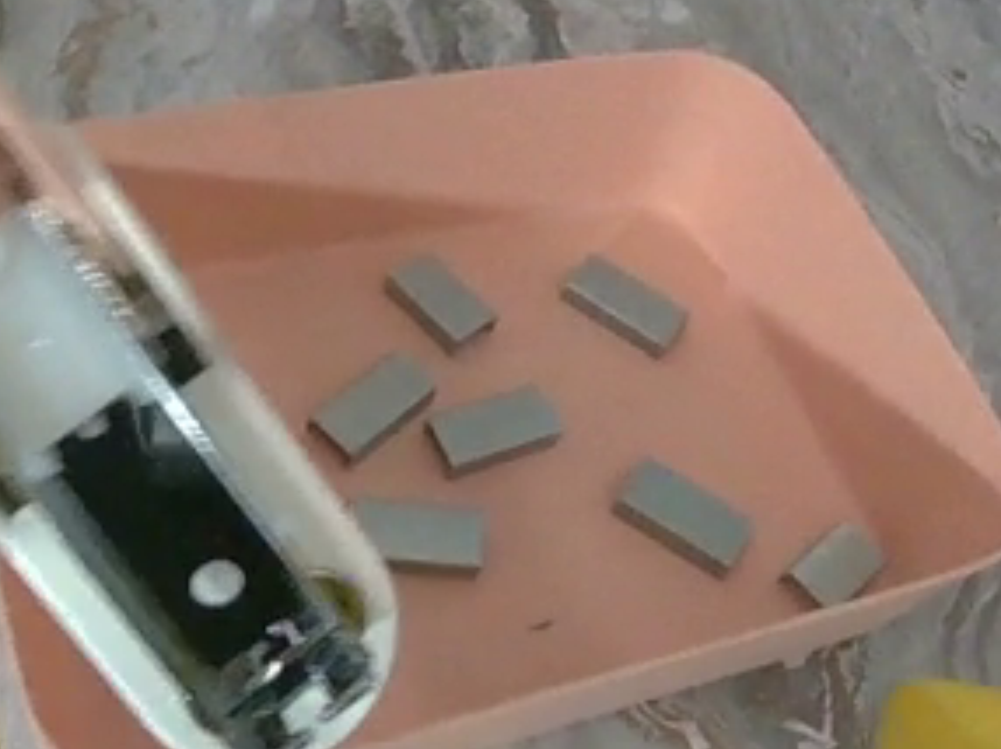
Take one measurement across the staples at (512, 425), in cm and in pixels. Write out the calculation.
True size ~ 2.6 cm
Edge pixels: (440, 445), (555, 414)
Size in pixels = sqrt((555 - 440)**2 + (445 - 414)**2) = 119 px
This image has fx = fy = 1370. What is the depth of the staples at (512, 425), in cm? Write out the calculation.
Distance from the camera = focal length * true size / size in pixels = 1370 * 2.6 / 119 = 29.9 cm
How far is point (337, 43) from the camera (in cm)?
35.8
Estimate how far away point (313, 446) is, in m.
0.28
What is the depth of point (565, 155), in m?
0.32
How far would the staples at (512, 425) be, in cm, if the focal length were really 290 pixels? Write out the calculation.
Distance from the camera = focal length * true size / size in pixels = 290 * 2.6 / 119 = 6.3 cm
